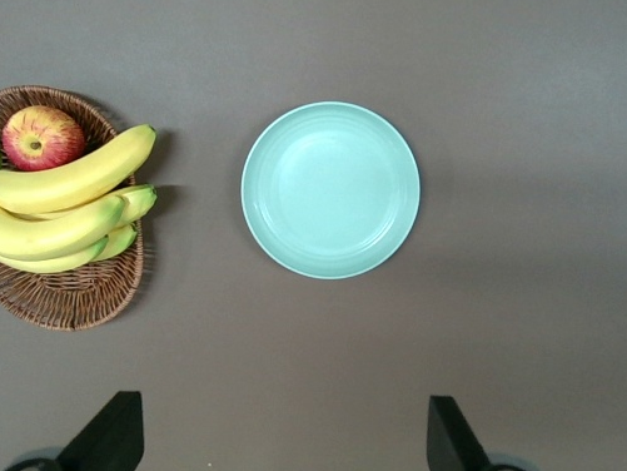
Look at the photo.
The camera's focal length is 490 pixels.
Prompt: With respect to the image's vertical axis, is the pale mint-green plate at (331, 187) displaced down or up from the brown wicker basket at (83, 297)?
Response: Up.

Prompt: Is the 9cm finger gap wide enough to fit the pale mint-green plate at (331, 187)?
Response: No.

Prompt: Pretend the robot grabs the brown wicker basket at (83, 297) and brings it to the pale mint-green plate at (331, 187). Does the gripper carry it left or right in the frame?
Response: Right.

